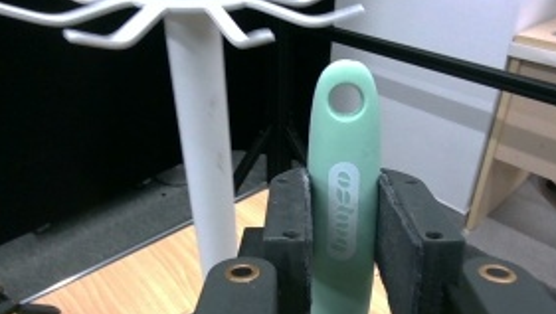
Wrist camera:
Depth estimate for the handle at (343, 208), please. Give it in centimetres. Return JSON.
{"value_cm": 10.2}
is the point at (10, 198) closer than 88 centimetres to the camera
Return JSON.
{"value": false}
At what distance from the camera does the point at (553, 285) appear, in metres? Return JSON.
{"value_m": 1.324}
